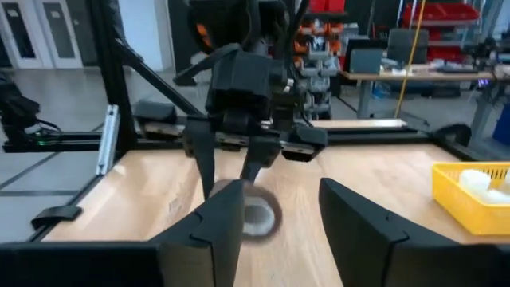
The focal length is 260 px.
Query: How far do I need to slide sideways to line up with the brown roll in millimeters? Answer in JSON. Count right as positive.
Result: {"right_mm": -9}
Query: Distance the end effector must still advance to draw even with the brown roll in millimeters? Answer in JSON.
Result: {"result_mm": 29}
